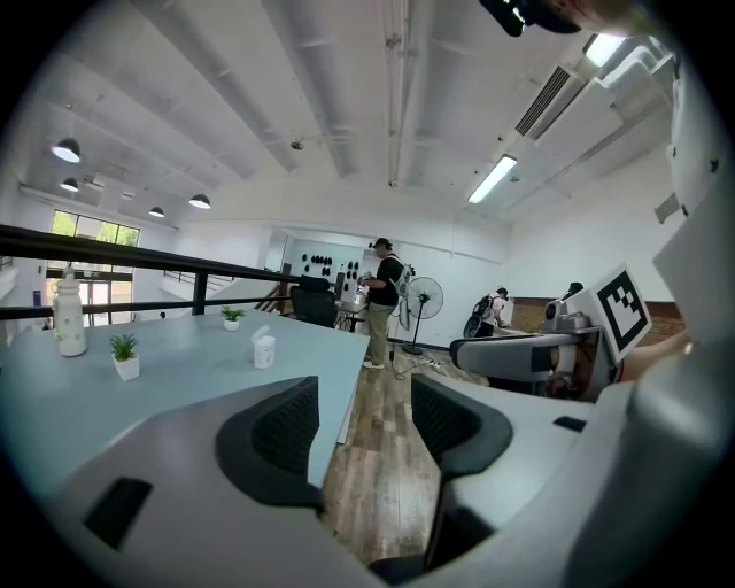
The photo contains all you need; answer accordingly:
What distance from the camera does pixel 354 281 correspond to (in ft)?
17.263

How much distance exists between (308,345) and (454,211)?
157.29 inches

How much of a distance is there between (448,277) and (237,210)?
5.532m

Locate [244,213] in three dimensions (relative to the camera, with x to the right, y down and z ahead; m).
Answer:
(-3.243, -2.111, 3.726)

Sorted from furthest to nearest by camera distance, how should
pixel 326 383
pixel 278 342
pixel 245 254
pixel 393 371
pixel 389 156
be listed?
pixel 245 254 → pixel 389 156 → pixel 393 371 → pixel 278 342 → pixel 326 383

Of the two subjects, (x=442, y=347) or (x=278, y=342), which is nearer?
(x=278, y=342)

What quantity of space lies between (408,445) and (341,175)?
457.8cm

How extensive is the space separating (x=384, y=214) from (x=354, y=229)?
0.715 meters

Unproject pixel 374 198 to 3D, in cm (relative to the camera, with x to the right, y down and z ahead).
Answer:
(14.7, -209.7, 351.4)

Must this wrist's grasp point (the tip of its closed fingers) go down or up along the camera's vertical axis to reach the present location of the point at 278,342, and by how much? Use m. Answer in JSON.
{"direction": "down", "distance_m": 0.135}

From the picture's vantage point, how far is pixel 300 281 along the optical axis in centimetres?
173.7

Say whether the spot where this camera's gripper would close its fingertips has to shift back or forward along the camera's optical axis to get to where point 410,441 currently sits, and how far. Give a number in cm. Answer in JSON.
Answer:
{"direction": "forward", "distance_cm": 90.2}

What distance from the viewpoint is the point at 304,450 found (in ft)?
0.223

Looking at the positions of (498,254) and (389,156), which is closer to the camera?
(389,156)

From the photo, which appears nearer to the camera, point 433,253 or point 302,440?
point 302,440

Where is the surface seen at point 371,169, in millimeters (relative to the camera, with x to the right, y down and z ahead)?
(70, -2644, 3222)

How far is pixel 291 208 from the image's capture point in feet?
11.972

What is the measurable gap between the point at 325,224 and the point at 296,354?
11.705 ft

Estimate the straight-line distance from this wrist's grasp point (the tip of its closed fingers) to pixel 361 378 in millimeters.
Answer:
2008

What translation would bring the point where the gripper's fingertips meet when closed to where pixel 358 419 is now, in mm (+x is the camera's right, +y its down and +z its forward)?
(-82, 946, 1083)

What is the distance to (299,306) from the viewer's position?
1653 mm

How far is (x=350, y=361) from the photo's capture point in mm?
592

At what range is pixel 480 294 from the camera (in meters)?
3.376

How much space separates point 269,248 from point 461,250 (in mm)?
5055

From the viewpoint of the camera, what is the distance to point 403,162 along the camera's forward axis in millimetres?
2719

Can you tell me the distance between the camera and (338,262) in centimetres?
529.3

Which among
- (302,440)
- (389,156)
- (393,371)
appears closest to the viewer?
(302,440)
